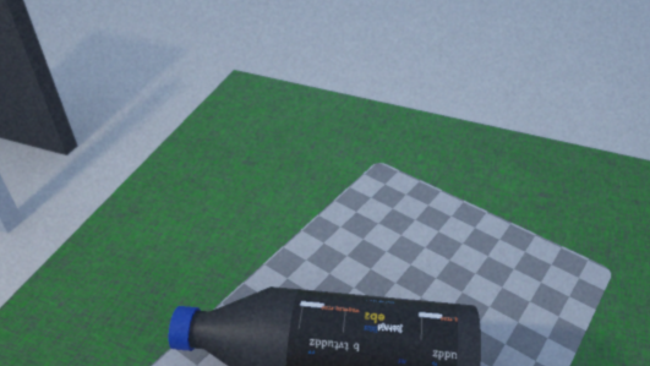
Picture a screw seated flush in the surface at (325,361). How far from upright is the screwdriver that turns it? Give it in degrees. ~54 deg
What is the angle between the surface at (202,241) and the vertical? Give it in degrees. ~90 deg
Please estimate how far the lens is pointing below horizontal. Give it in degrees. ~41 deg
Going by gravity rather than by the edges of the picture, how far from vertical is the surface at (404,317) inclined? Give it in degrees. ~87 deg
